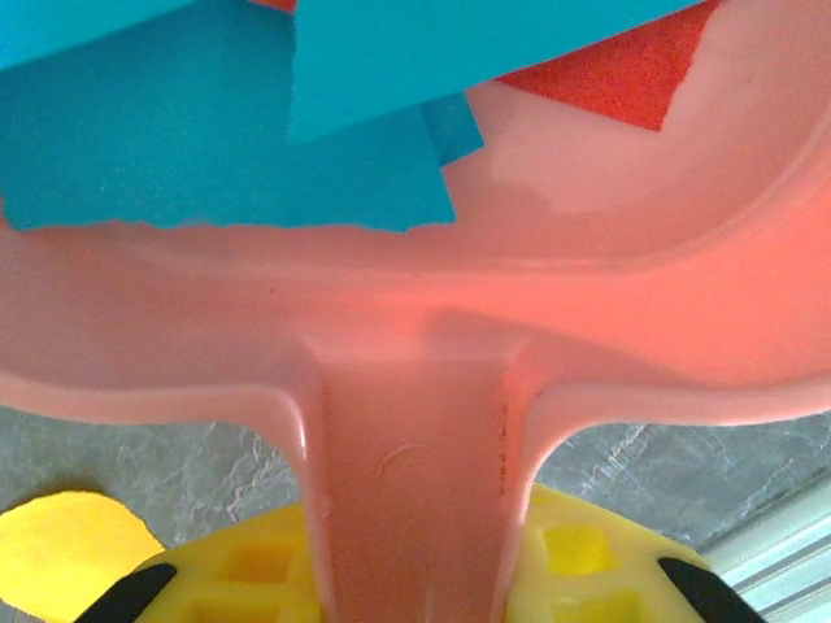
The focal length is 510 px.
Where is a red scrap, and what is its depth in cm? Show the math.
Position in the image: (623, 72)
Edge pixels: (608, 39), (641, 127)
Apparent span = sqrt((641 - 608)^2 + (127 - 39)^2) = 94 px
Actual span: about 1.3 cm
Depth = focal length * actual span / apparent span = 510 * 1.3 / 94 = 7.1 cm
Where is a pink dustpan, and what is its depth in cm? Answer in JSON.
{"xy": [416, 428], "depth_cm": 6.1}
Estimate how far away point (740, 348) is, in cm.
6.5
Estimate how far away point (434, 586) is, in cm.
6.7
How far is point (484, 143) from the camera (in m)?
0.077
